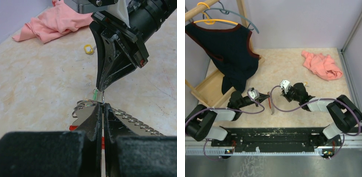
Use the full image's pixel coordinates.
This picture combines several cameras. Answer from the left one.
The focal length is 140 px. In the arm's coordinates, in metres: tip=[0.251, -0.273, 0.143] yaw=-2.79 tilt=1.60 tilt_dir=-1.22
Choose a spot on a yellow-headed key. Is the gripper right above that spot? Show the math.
Yellow-headed key: at (89, 49)
Spot straight below the gripper: (118, 150)
Gap right in the image ≈ -0.069 m
Gap up in the image ≈ 0.296 m
Image right, in the arm's axes = (cos(yaw), sin(yaw)) = (cos(-2.79), sin(-2.79)) = (-0.939, -0.344)
Image up, in the arm's axes = (-sin(yaw), cos(yaw)) = (0.344, -0.939)
Move = gap right * image right + gap up * image up = -0.069 * (-0.939, -0.344) + 0.296 * (0.344, -0.939) = (0.167, -0.254) m
New position = tip + move = (0.251, -0.273) + (0.167, -0.254) = (0.418, -0.527) m
Distance to move = sqrt(0.167^2 + (-0.254)^2) = 0.304 m
Lined up (within 0.02 m)? 0.304 >= 0.02, so no
